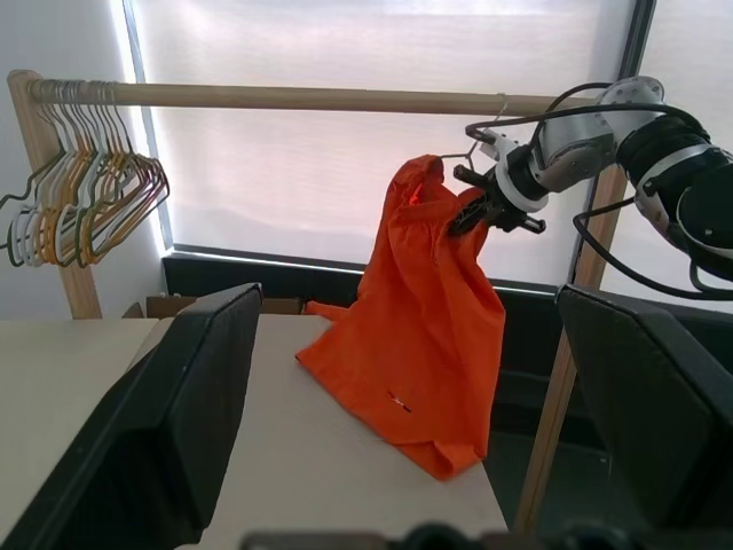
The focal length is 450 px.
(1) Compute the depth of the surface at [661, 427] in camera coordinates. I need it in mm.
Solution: Close to 69 millimeters.
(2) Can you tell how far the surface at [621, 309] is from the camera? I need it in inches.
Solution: Maybe 3.2 inches.
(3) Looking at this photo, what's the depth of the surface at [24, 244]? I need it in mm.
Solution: The depth is 541 millimeters.
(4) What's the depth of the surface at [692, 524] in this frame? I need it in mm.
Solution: Maybe 65 millimeters.
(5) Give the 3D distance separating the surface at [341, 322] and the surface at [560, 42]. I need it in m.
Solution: I get 0.953 meters.
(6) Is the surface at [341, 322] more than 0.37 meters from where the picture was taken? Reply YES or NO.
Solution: YES
